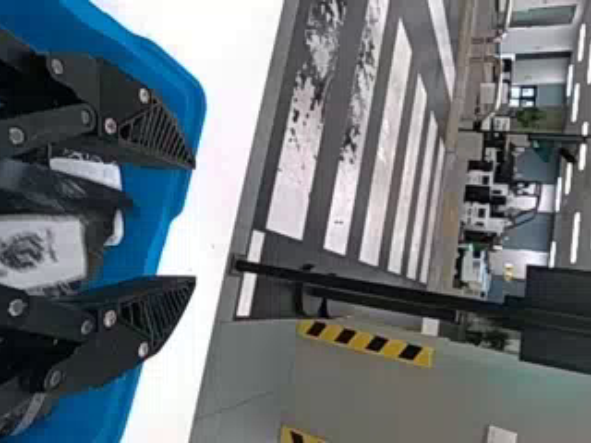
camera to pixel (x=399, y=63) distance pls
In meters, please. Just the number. 3.63
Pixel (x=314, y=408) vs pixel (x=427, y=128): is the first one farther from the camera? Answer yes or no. No
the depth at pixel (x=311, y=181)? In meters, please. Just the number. 2.38
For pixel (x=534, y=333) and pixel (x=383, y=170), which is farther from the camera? pixel (x=383, y=170)
